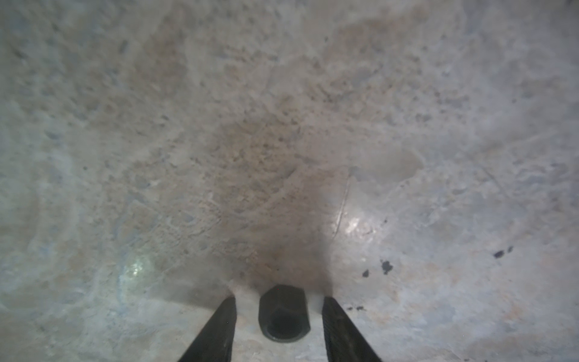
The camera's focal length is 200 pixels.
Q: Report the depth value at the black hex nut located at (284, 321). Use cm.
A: 8.3 centimetres
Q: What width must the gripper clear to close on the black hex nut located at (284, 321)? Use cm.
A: 2.1 centimetres
